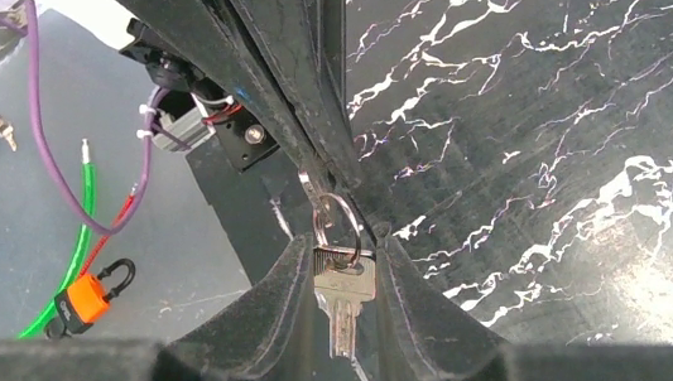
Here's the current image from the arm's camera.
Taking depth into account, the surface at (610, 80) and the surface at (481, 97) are 10 centimeters apart.
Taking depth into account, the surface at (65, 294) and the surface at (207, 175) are 19 centimeters apart.
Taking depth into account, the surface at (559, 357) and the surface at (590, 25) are 49 centimeters apart.
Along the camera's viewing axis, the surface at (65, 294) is 56 centimeters out.
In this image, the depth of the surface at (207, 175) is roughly 55 centimeters.
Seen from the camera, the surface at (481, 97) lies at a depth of 47 centimeters.
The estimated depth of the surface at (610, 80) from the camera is 44 centimeters.
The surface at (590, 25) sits 45 centimeters from the camera.
